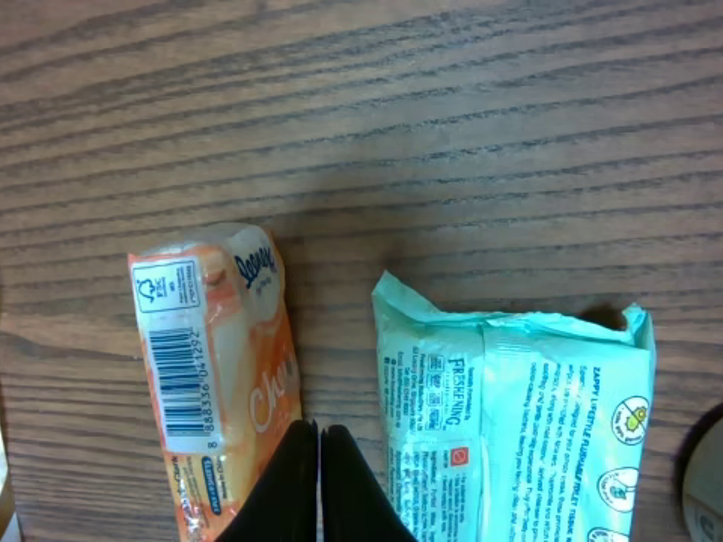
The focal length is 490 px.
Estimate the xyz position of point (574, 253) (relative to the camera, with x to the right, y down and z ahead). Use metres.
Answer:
(0.065, -0.005, 0.154)

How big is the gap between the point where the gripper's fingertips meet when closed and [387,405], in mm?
47

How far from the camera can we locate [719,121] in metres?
0.149

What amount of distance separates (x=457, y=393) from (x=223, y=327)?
0.065 m

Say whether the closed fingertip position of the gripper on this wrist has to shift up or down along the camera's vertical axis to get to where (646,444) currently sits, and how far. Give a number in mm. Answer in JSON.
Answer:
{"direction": "down", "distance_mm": 20}

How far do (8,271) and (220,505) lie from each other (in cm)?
12.0

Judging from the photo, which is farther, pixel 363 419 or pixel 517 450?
pixel 363 419

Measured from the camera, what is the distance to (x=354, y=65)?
0.496 feet

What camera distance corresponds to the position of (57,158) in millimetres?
158

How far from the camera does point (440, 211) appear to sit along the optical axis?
155 mm

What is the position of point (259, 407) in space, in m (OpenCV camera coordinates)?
(-0.025, 0.034, 0.119)

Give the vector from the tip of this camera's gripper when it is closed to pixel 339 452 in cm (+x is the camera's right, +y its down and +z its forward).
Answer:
(0.4, -0.6, -1.8)

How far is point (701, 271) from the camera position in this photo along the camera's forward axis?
15.3 cm

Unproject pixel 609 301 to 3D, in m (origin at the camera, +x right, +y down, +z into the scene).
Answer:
(0.076, 0.009, 0.155)

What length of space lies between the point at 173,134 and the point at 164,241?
35 millimetres

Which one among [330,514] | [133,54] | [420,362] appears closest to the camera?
[330,514]

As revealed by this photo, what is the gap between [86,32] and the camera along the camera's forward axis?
154 millimetres

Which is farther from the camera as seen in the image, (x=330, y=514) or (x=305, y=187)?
(x=305, y=187)

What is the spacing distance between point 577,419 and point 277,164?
0.113 m

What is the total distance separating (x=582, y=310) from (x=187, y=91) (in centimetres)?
14.3

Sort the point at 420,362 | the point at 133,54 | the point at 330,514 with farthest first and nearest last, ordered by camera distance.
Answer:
1. the point at 133,54
2. the point at 420,362
3. the point at 330,514

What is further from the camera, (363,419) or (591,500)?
(363,419)

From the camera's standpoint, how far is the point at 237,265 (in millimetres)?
115

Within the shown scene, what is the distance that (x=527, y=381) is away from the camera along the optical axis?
0.427 feet

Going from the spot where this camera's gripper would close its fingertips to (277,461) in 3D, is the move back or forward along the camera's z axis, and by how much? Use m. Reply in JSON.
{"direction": "back", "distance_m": 0.021}

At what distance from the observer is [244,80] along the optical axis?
0.153m

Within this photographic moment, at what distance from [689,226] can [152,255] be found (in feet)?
0.497
